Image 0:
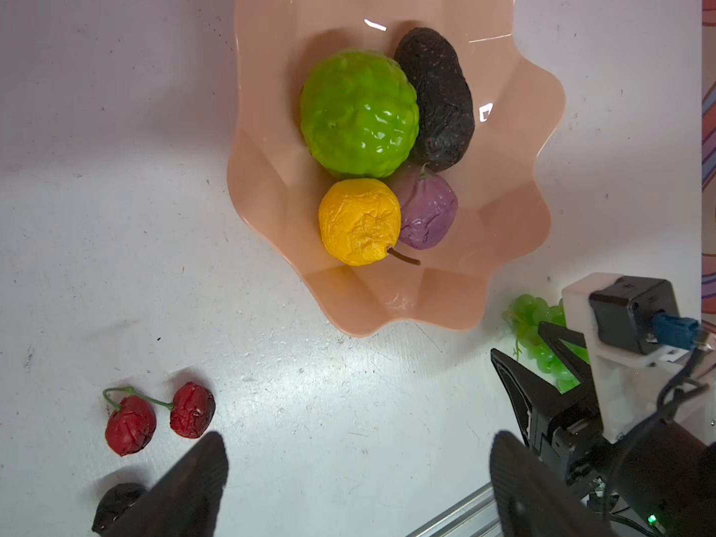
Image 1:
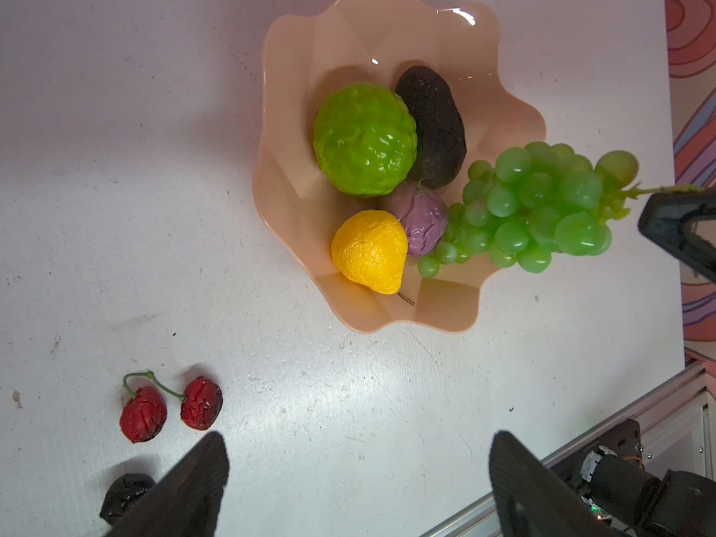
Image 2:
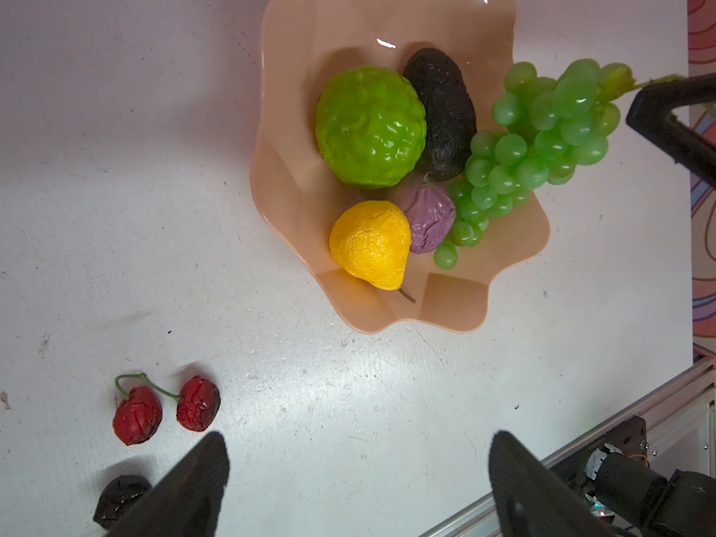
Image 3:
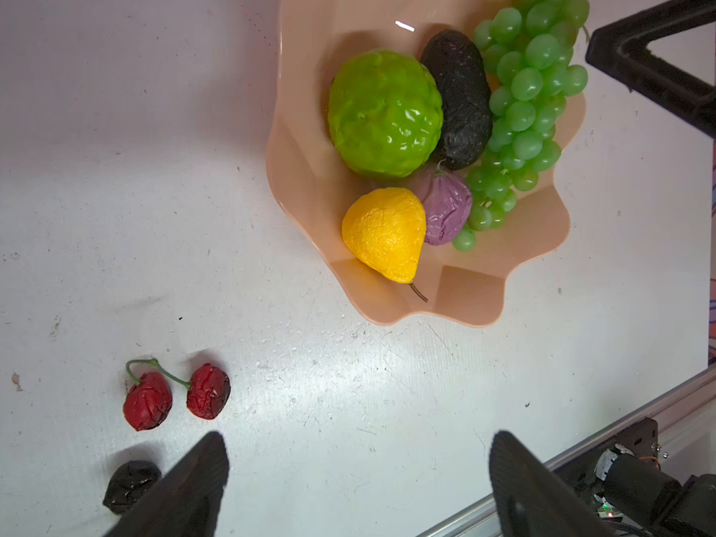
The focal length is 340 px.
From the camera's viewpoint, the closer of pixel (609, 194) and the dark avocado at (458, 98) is the dark avocado at (458, 98).
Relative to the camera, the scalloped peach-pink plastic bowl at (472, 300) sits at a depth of 26 cm.
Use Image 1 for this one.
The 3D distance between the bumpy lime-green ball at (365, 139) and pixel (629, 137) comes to 44 cm.
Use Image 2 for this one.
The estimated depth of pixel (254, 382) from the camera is 26 cm.
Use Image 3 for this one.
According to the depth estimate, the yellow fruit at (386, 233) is 21 cm from the camera.
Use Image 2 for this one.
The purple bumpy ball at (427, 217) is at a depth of 24 cm.
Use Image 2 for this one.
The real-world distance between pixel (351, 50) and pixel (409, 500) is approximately 37 cm.
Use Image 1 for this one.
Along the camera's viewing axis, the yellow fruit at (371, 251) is 23 cm out.
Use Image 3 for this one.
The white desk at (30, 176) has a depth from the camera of 19 cm.
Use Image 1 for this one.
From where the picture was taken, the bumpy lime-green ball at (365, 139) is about 22 cm away.
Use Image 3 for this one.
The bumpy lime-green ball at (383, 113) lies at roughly 20 cm from the camera.
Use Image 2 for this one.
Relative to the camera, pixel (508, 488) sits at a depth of 9 cm.
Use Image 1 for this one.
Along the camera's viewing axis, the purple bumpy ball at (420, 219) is 25 cm out.
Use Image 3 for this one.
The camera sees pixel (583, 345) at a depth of 40 cm.
